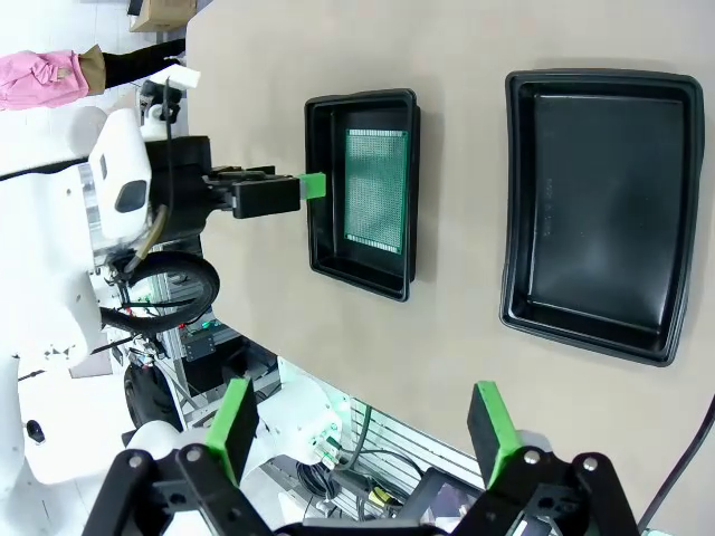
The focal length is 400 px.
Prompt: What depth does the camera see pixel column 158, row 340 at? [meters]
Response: about 1.735 meters

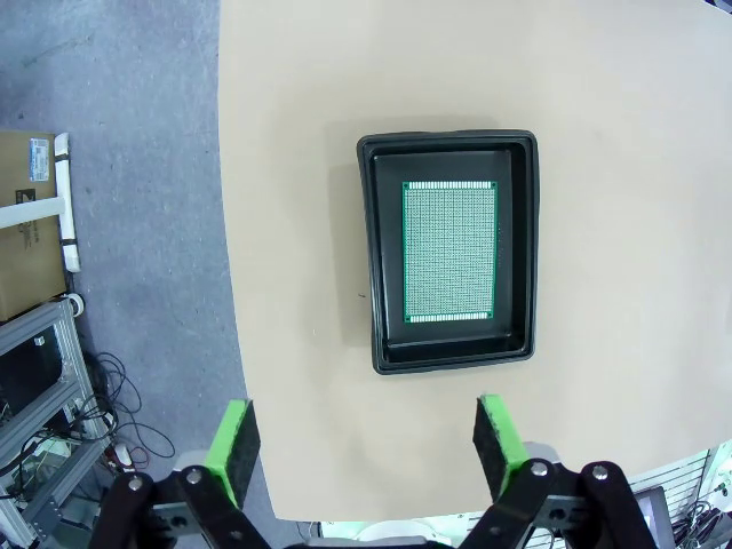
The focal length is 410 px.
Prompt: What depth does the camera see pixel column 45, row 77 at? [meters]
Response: about 1.037 meters

